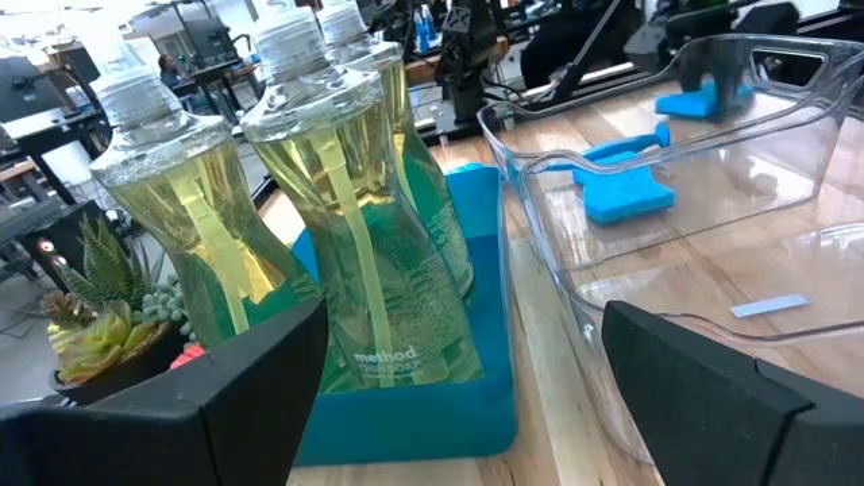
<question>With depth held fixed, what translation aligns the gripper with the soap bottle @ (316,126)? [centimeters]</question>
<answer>left 5.6, up 4.2</answer>
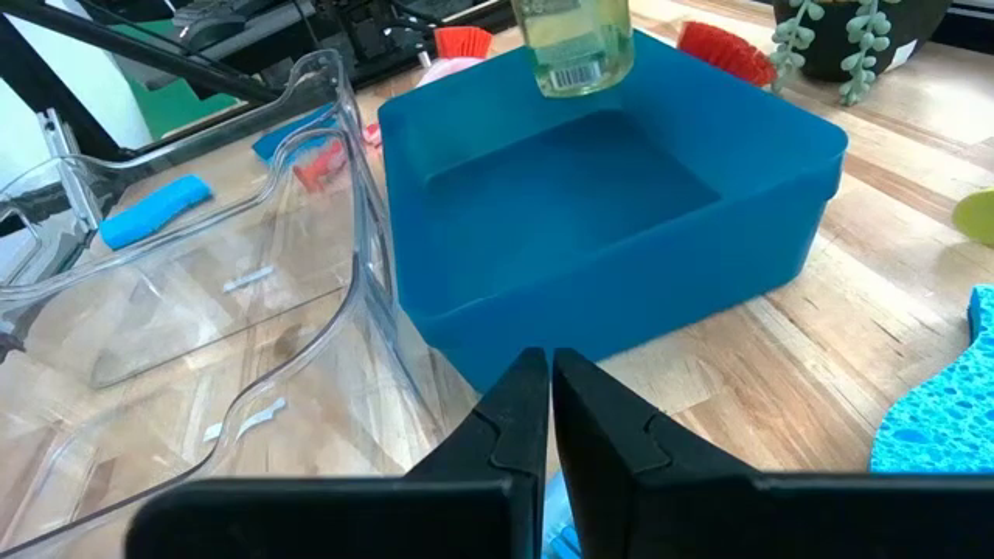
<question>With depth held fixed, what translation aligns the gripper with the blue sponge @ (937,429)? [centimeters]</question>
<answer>right 13.0, down 4.8</answer>
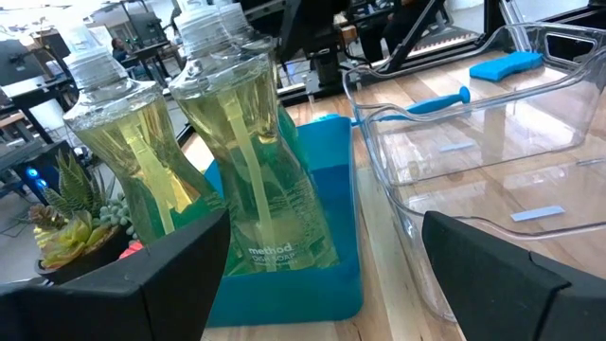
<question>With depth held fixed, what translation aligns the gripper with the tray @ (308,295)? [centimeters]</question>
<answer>left 0.8, down 11.0</answer>
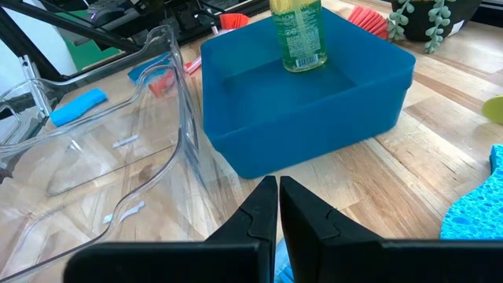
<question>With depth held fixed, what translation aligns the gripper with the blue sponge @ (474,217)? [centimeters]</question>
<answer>right 13.0, down 4.7</answer>
